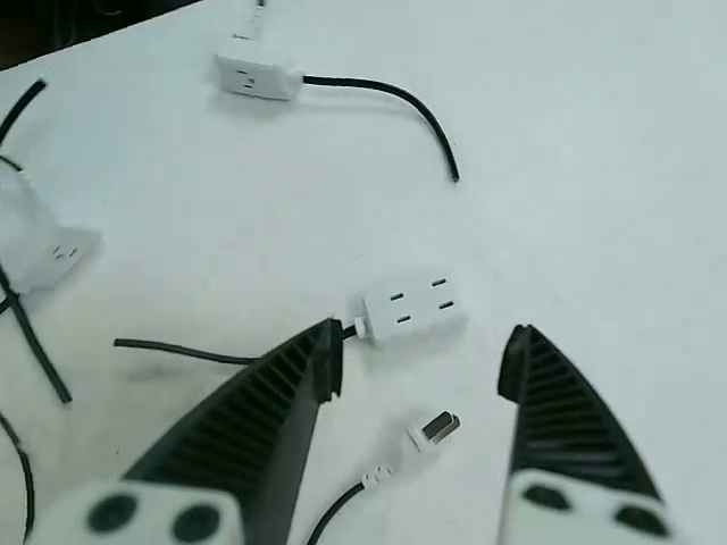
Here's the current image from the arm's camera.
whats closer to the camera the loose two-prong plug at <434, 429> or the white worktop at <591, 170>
the loose two-prong plug
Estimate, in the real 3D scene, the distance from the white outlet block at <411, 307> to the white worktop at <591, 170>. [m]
0.134 m
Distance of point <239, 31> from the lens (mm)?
380 mm
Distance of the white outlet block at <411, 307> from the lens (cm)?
27.4 cm
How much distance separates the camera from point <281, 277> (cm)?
30.1 cm
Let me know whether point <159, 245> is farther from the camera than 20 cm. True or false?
true
